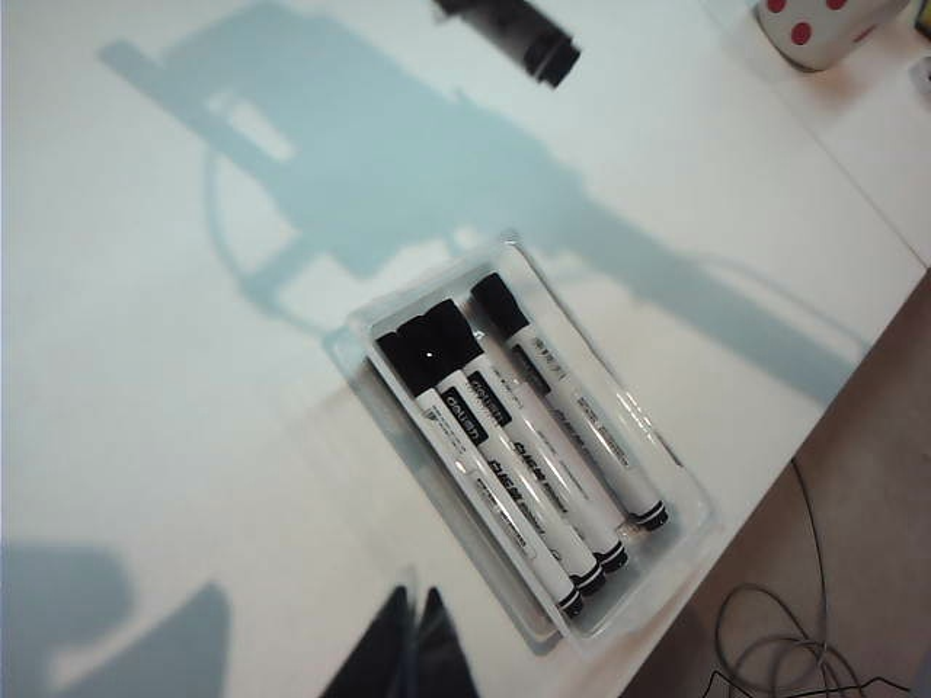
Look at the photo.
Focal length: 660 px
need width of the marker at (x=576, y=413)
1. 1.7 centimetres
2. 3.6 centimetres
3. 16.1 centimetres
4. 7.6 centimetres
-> 1. 1.7 centimetres
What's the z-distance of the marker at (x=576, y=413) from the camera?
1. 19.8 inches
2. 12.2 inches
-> 2. 12.2 inches
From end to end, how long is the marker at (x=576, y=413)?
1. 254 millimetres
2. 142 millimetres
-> 2. 142 millimetres
